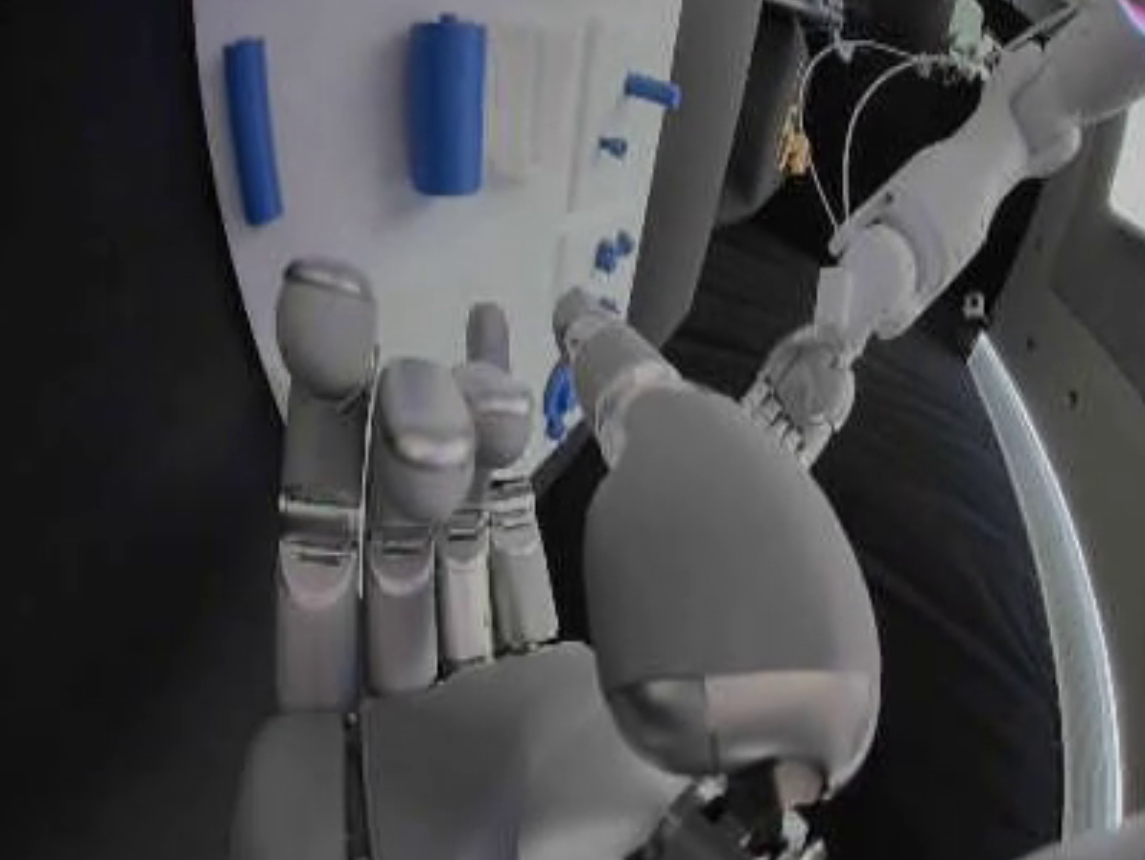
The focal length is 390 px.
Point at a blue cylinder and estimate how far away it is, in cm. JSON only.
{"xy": [450, 53], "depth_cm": 12.1}
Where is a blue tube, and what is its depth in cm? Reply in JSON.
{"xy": [248, 139], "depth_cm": 9.3}
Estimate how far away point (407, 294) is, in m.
0.19
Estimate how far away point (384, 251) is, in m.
0.17
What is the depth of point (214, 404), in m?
0.12
